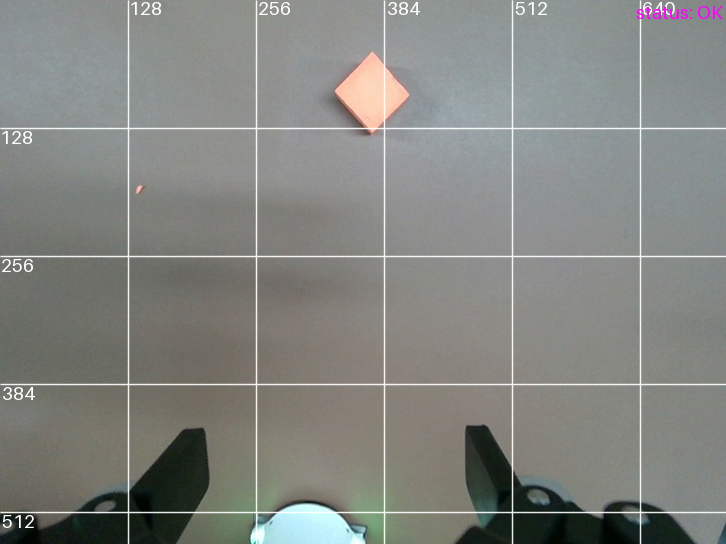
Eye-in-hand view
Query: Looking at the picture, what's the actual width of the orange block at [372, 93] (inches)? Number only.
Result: 2.6
